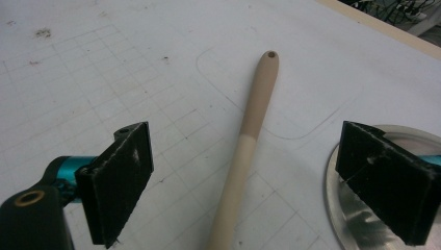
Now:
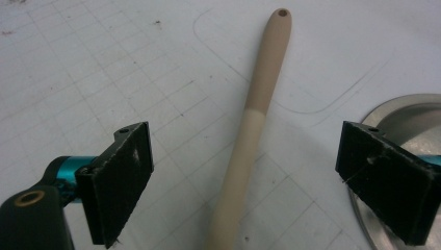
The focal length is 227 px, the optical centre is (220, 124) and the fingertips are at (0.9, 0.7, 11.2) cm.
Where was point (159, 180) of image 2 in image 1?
[167, 193]
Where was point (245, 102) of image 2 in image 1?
[240, 128]
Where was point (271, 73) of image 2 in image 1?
[262, 105]
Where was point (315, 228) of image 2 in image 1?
[297, 234]
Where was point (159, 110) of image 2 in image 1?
[167, 134]
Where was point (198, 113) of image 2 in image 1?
[200, 136]
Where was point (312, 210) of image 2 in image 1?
[295, 220]
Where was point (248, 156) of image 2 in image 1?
[243, 172]
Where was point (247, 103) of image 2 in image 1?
[241, 129]
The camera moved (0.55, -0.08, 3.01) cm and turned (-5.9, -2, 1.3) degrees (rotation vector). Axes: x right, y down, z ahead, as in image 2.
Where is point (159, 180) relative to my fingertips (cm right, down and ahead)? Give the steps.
Same point in image 1: (167, 193)
Lens distortion: small
Corrected for the turn = (167, 193) rotated by (5.9, 2, -1.3) degrees = (178, 169)
Disparity in x = 178 − 159 = 19 px
Pixels from centre = 178 − 220 = -42 px
Depth = (focal length × move right − pixels from centre × move ahead) / disparity = (227 × 0.55 − (-42) × 3.01) / 19 = (124.85 − (-126.42)) / 19 = 251.27 / 19 = 13.2 cm
Right of the camera = (x − centre x) × depth / focal length = (159 − 220) × 13.2 / 227 = -3.5 cm
Down from the camera = (y − centre y) × depth / focal length = (180 − 124) × 13.2 / 227 = 3.3 cm
Offset = (right, down, depth) − fingertips = (-3.5, 3.3, 13.2) − (0.9, 0.7, 11.2) = (-4.4, 2.6, 2.0) cm
Between the fingers? no
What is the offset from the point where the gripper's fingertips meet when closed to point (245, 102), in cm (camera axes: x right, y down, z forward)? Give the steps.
Same point in image 1: (240, 128)
Lens distortion: small
Corrected for the turn = (240, 128) rotated by (5.9, 2, -1.3) degrees = (248, 104)
Disparity in x = 248 − 245 = 3 px, too small to triangulate
Depth ≈ 15.2 cm
Right of the camera = (x − centre x) × depth / focal length = (245 − 220) × 15.2 / 227 = 1.7 cm
Down from the camera = (y − centre y) × depth / focal length = (102 − 124) × 15.2 / 227 = -1.5 cm
Offset = (right, down, depth) − fingertips = (1.7, -1.5, 15.2) − (0.9, 0.7, 11.2) = (0.8, -2.2, 4.0) cm
Between the fingers? no
